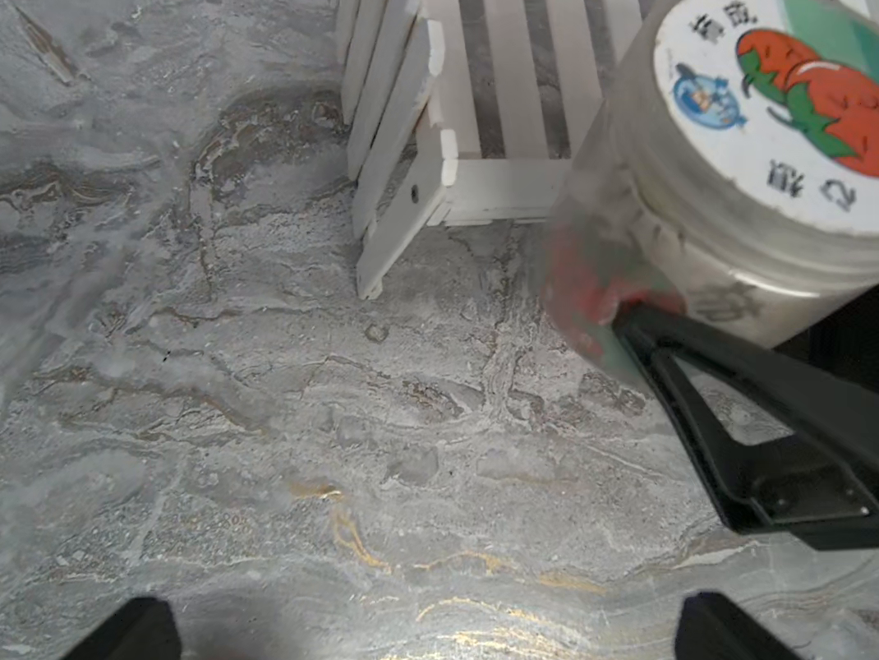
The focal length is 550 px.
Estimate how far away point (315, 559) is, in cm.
30.1
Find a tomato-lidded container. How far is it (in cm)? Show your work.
Location: (771, 174)
Opposite edges: (641, 29), (817, 319)
Size in pixels = √((817 − 641)² + (319 − 29)²) = 339 px
Actual size ≈ 8.8 cm
Depth = focal length × actual size / size in pixels = 550 × 8.8 / 339 = 14.3 cm
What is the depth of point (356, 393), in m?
0.324
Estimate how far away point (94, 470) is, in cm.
28.1
